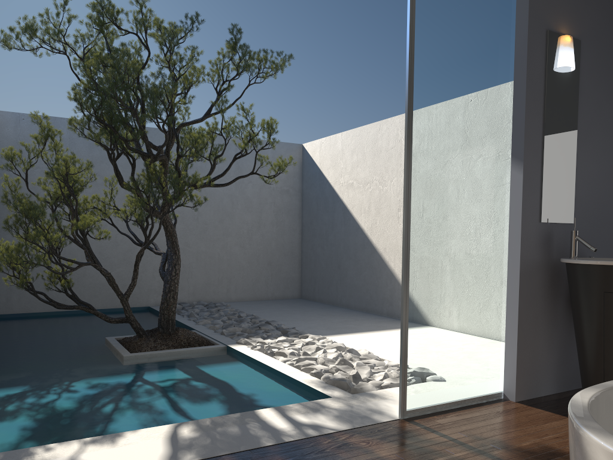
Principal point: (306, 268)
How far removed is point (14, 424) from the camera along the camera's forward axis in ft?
10.4

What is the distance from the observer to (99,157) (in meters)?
7.76

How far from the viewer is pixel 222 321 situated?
6822mm

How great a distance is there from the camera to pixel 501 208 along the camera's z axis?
3.56 metres

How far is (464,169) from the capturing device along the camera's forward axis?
337 cm

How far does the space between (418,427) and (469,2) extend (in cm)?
262

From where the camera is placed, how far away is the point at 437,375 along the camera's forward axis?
11.0 ft

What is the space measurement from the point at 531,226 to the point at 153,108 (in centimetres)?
287

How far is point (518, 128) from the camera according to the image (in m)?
3.50

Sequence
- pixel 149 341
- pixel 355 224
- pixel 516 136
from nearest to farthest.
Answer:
pixel 516 136
pixel 149 341
pixel 355 224

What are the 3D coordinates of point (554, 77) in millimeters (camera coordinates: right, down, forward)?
(1671, -1284, 3565)

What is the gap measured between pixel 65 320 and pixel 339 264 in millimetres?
4065

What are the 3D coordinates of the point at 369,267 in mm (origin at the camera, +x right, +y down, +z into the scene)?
(926, -15, 7761)

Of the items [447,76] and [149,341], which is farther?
[149,341]

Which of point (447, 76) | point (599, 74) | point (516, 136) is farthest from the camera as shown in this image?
point (599, 74)

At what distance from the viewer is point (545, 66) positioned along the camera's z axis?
3.53 meters

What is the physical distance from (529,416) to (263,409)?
166cm

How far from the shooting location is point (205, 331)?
6118mm

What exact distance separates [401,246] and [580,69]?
365 cm

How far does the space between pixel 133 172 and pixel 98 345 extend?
1.84 m

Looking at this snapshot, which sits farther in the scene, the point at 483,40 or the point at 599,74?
the point at 599,74

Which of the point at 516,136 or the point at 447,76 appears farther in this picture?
the point at 516,136

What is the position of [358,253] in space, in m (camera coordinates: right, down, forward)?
(0.79, -0.23, 7.99)
